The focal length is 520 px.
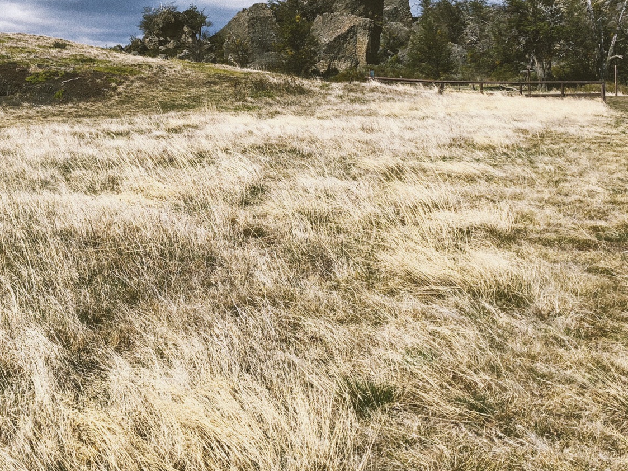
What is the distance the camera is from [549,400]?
294 cm

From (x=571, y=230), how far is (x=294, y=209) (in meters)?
2.91

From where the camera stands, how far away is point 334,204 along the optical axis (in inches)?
257

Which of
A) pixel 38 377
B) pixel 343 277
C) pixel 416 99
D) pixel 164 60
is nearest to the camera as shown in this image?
pixel 38 377

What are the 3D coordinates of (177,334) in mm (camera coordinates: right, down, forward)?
(-880, 627, 3298)

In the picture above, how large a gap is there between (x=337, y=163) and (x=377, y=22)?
56490mm

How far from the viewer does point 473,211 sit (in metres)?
6.32

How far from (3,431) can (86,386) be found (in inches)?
18.3

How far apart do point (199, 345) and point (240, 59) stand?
5782 centimetres

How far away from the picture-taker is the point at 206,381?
282 cm

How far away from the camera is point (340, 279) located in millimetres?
4359

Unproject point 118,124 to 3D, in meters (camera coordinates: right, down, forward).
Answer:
(-6.92, -3.93, 17.25)

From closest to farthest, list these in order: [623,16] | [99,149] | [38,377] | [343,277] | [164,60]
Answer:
[38,377], [343,277], [99,149], [164,60], [623,16]

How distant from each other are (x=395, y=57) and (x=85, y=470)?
220 ft

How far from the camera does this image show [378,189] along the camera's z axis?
7426mm

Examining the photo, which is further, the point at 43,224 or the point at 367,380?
the point at 43,224

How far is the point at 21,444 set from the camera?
2.28 metres

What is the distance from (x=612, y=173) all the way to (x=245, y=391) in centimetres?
817

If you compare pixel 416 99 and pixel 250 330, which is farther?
pixel 416 99

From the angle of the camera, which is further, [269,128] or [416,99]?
[416,99]

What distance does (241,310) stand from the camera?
3719 mm

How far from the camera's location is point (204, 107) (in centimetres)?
2335

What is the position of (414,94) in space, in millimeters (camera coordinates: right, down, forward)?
(5702, -8270, 30754)
